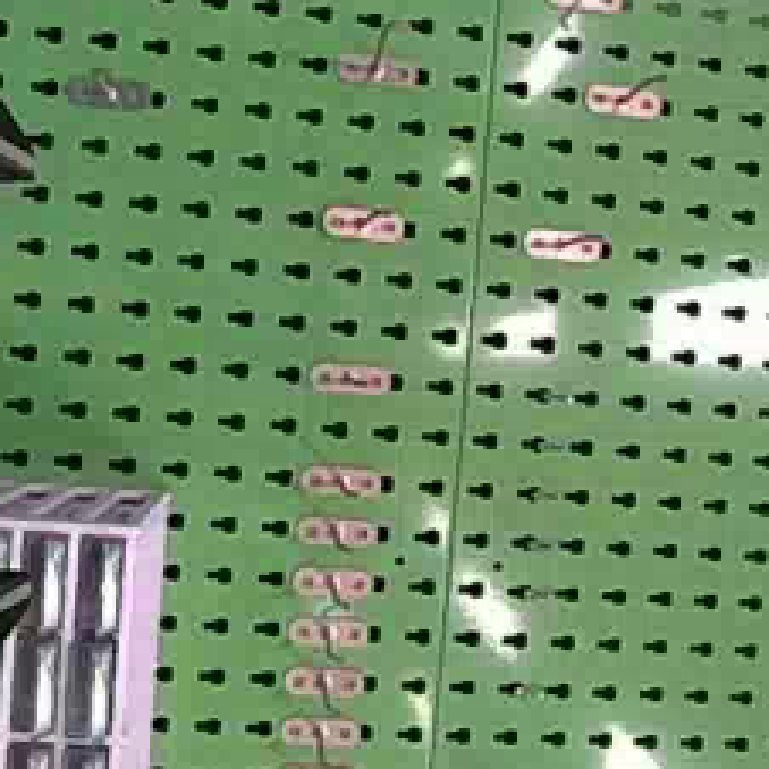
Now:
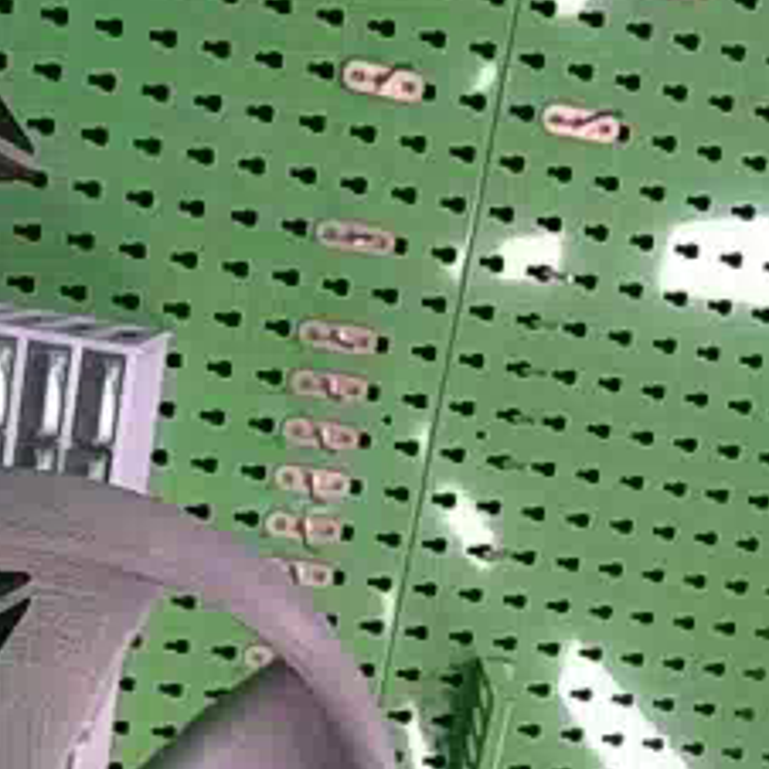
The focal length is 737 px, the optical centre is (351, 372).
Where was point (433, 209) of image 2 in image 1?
[426, 344]
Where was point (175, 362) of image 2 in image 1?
[177, 526]
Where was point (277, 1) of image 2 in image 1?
[252, 159]
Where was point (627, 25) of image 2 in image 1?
[596, 148]
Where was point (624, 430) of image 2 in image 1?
[645, 546]
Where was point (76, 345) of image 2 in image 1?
[74, 531]
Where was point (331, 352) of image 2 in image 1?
[336, 497]
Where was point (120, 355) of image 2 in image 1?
[120, 538]
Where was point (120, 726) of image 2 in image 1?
out of view
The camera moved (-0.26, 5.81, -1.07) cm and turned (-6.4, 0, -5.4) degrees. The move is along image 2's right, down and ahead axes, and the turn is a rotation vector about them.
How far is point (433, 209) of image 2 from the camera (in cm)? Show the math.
Same point in image 1: (426, 344)
Lens distortion: small
Without the rotation = (426, 344) rotated by (6.4, 0, 5.4) degrees = (433, 268)
Disparity in y = 268 − 209 = 59 px
Pixels from centre = 268 − 372 = -104 px
Depth = (focal length × move down − pixels from centre × move ahead) ÷ disparity = (737 × 5.81 − (-104) × (-1.07)) ÷ 59 = (4281.97 − 111.28) ÷ 59 = 4170.69 ÷ 59 = 70.7 cm
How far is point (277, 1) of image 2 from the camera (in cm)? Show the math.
Same point in image 1: (252, 159)
Lens distortion: small
Without the rotation = (252, 159) rotated by (6.4, 0, 5.4) degrees = (273, 58)
Disparity in y = 58 − 1 = 57 px
Pixels from centre = 58 − 372 = -314 px
Depth = (focal length × move down − pixels from centre × move ahead) ÷ disparity = (737 × 5.81 − (-314) × (-1.07)) ÷ 57 = (4281.97 − 335.98) ÷ 57 = 3945.99 ÷ 57 = 69.2 cm
